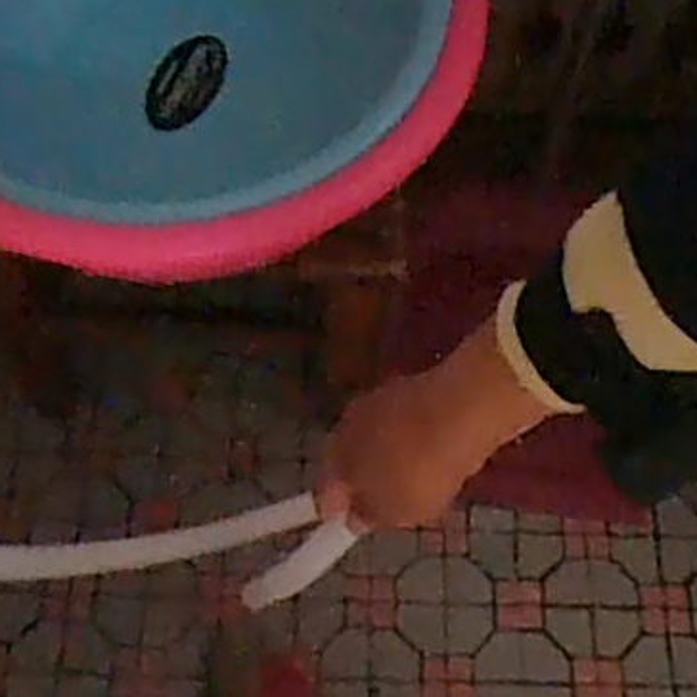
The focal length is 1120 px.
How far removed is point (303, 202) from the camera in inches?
23.62

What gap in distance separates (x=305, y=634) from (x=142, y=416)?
22.8cm

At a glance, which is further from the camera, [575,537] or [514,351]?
[575,537]

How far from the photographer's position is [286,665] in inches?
35.36

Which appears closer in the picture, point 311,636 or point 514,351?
point 514,351

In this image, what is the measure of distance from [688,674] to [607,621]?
0.073 m

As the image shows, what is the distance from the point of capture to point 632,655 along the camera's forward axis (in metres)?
0.916

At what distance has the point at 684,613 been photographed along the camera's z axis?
0.925m

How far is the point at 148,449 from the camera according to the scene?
38.10 inches

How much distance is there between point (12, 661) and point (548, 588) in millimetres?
429

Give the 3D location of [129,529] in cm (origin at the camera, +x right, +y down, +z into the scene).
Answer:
(-18.6, 15.3, 96.5)

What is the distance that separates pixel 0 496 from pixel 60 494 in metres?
0.047

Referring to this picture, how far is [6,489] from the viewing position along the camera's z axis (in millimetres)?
940

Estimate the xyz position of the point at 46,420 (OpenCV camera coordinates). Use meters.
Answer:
(-0.252, 0.059, 0.946)

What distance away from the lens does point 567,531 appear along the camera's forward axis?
3.121 feet

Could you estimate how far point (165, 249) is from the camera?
59.2cm

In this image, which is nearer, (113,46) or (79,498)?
(113,46)

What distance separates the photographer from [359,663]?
90.6 cm

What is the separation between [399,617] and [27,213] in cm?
49.2

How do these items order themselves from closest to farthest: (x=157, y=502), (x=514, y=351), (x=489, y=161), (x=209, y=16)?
(x=514, y=351) < (x=209, y=16) < (x=489, y=161) < (x=157, y=502)

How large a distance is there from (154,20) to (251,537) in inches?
13.79

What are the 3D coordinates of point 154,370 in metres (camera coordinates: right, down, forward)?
(-0.166, 0.018, 0.963)

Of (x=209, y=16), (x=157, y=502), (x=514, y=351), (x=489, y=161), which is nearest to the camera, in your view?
(x=514, y=351)
